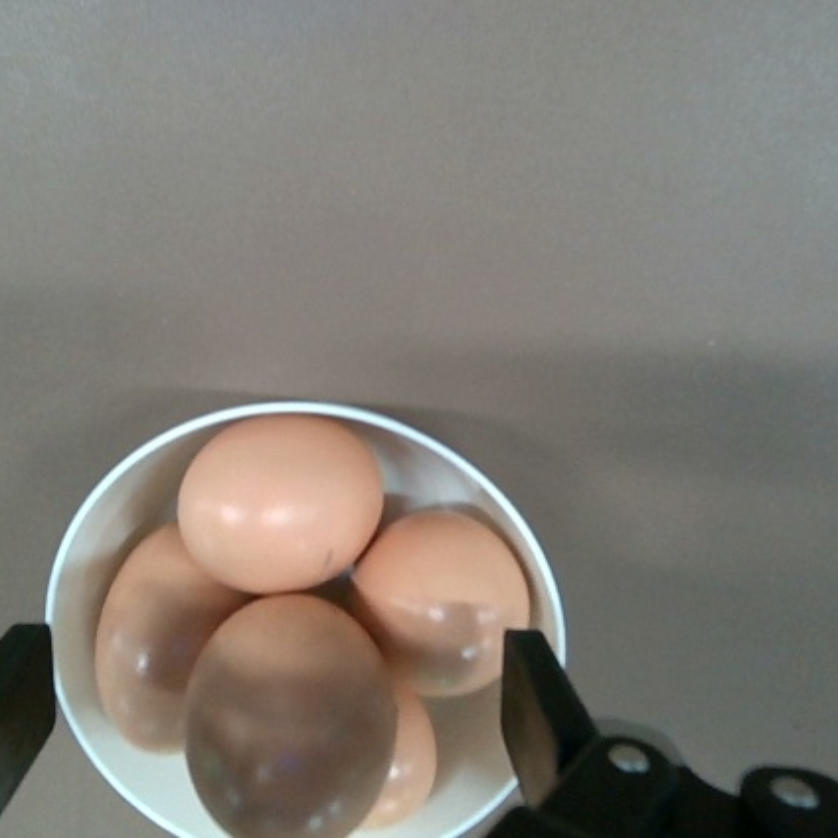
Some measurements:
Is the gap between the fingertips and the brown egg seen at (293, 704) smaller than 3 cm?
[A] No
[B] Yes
B
